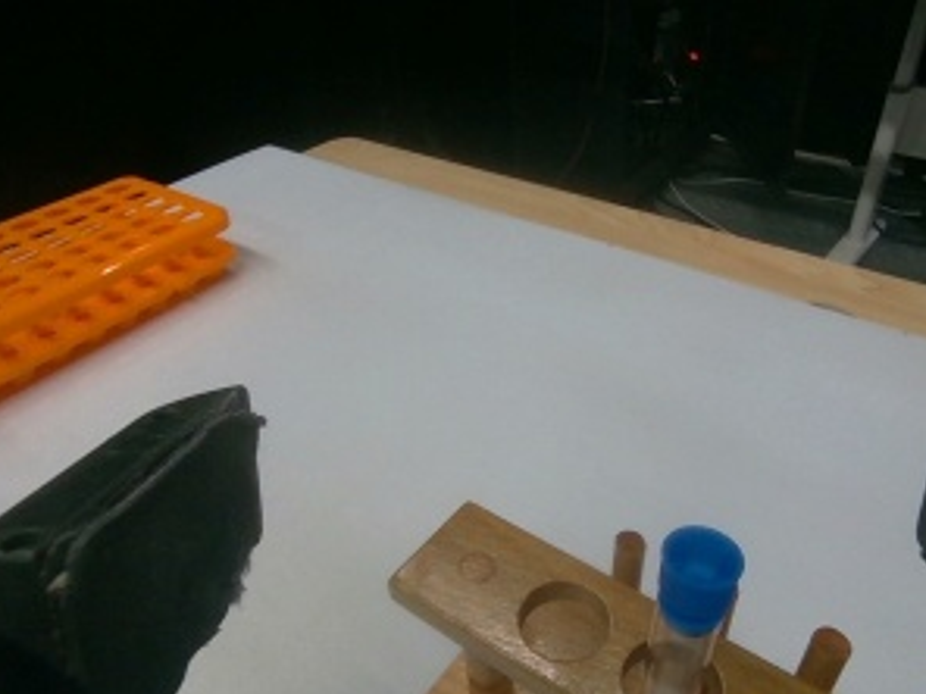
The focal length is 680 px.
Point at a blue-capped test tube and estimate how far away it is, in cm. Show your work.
Position in the image: (702, 570)
Endpoints: (655, 619), (718, 637)
Size in the image = sqrt((718 - 655)^2 + (637 - 619)^2) = 66 px
Actual size ≈ 1.3 cm
Distance = focal length * actual size / size in the image = 680 * 1.3 / 66 = 13.4 cm
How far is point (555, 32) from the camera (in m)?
1.47
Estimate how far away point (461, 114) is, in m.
1.66
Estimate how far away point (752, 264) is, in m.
0.50
